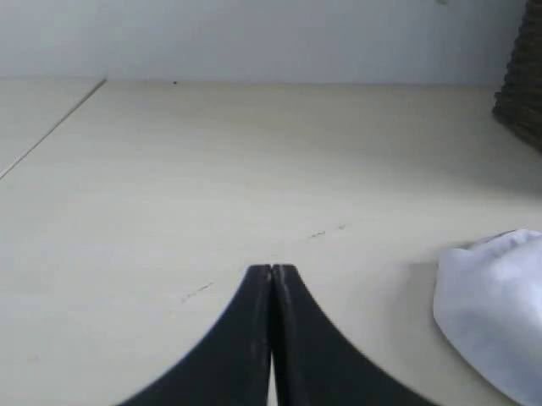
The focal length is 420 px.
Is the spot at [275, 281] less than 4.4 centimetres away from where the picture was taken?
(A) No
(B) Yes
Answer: (A) No
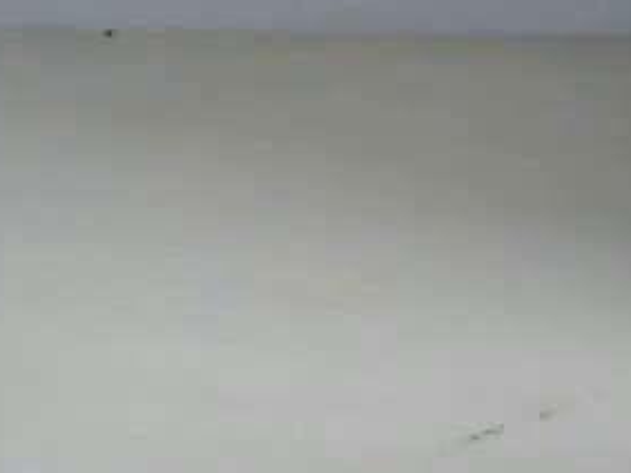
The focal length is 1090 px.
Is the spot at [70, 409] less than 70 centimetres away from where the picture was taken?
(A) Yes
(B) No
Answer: (A) Yes
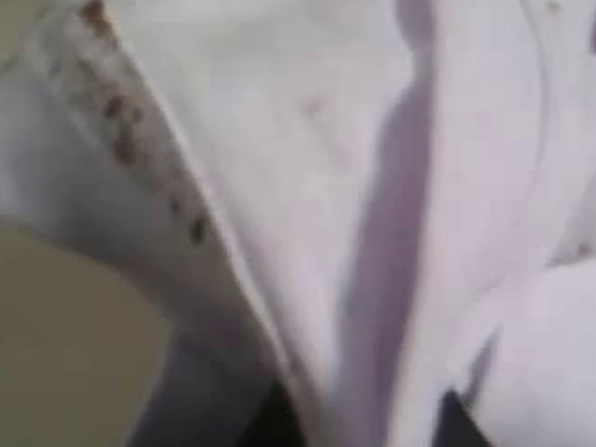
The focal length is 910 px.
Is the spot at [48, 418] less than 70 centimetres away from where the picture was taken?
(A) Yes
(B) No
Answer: (A) Yes
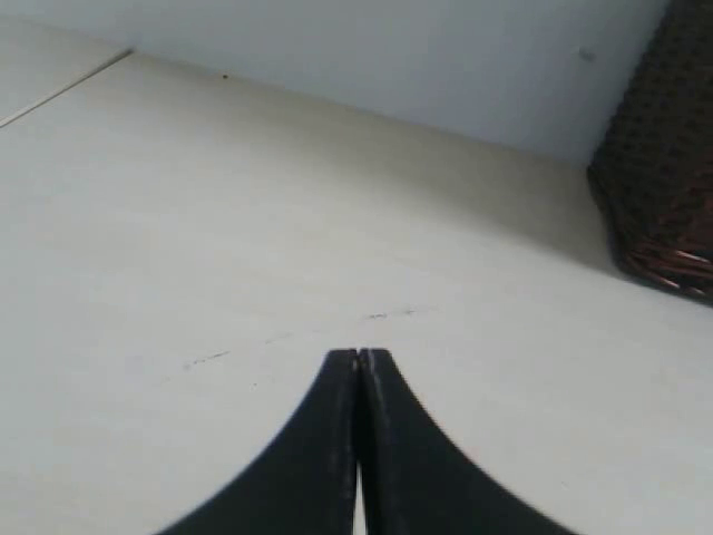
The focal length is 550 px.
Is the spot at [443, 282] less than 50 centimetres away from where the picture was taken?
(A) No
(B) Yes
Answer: (B) Yes
